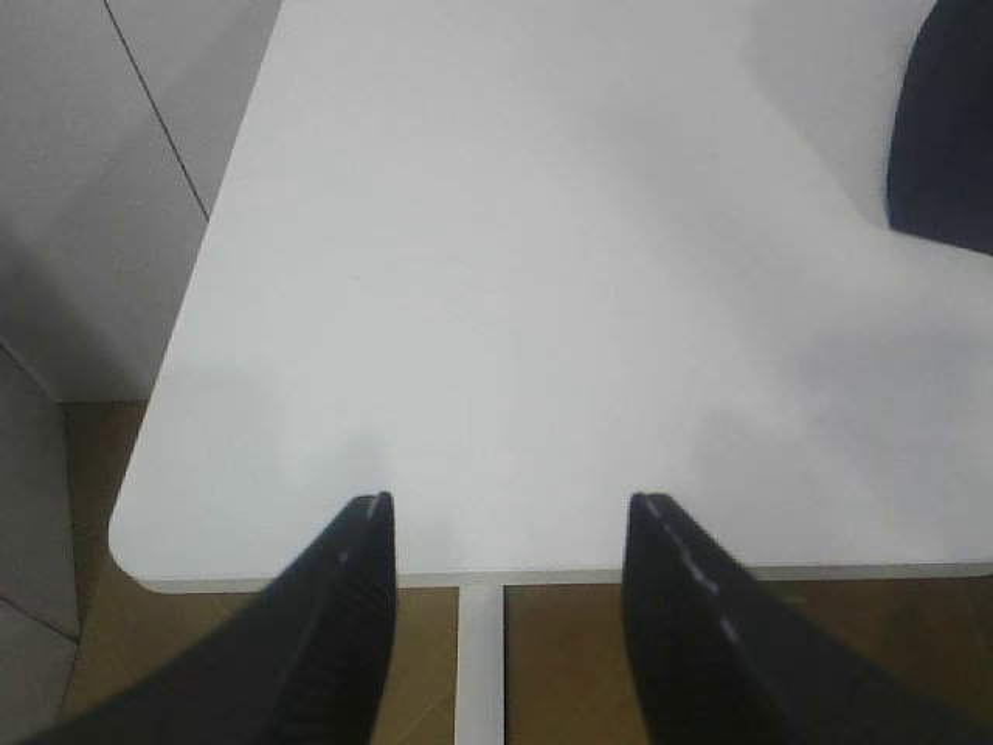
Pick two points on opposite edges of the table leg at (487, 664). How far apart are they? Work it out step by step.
Physical size ≈ 5.8 cm
Opposite edges: (458, 664), (503, 664)
Size in pixels = 503 - 458 = 45 px
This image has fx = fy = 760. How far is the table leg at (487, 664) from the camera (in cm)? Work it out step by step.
Depth = focal length · physical size / size in pixels = 760 · 5.8 / 45 = 98.0 cm
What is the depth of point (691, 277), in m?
0.41
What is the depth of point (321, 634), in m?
0.08
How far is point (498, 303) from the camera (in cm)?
41.1
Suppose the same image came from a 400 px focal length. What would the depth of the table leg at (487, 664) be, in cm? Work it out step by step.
Depth = focal length · physical size / size in pixels = 400 · 5.8 / 45 = 51.6 cm
